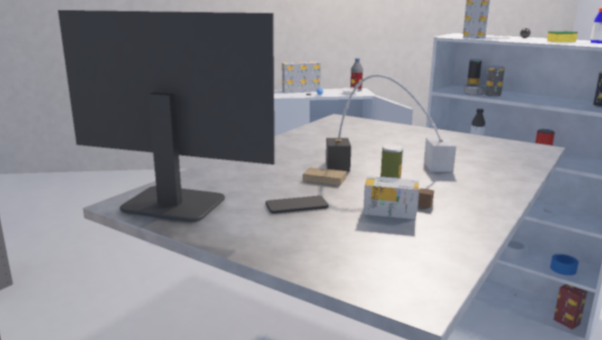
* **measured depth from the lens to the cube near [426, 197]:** 1.3 metres
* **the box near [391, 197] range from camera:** 1.2 metres
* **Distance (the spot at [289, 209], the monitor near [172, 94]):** 0.4 metres
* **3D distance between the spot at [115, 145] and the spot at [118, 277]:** 1.5 metres
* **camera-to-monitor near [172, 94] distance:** 1.2 metres
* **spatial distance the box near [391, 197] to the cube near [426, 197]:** 0.1 metres
